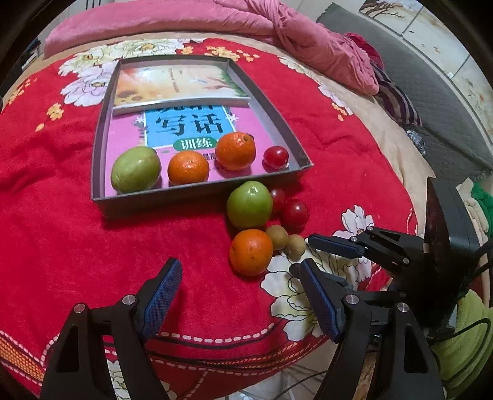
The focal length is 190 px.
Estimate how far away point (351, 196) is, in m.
0.251
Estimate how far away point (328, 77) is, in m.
0.578
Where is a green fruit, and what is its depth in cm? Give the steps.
Location: (249, 206)
Endpoints: (226, 208), (272, 201)
Span in the image = sqrt((272 - 226)^2 + (208 - 201)^2) = 47 px
True span: about 4.1 cm
Distance = focal length * true span / span in the image = 190 * 4.1 / 47 = 16.6 cm
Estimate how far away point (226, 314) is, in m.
0.146
